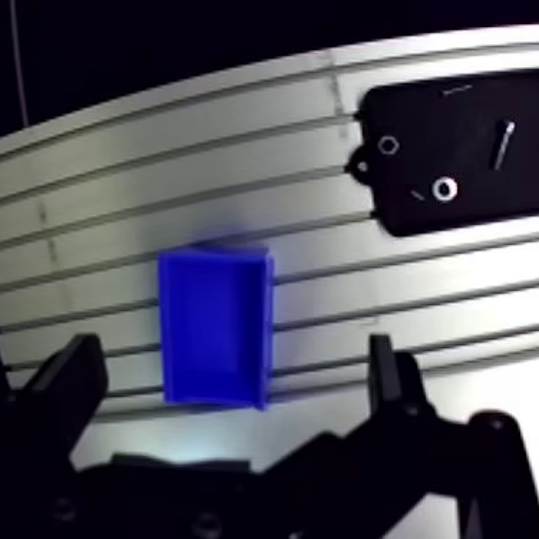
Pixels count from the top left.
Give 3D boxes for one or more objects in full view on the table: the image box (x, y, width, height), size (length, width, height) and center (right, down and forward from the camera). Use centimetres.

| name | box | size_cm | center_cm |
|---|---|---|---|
| blue plastic bin | [158, 249, 116, 160] | [16.3, 11.0, 7.2] | [-4.9, 6.0, 54.8] |

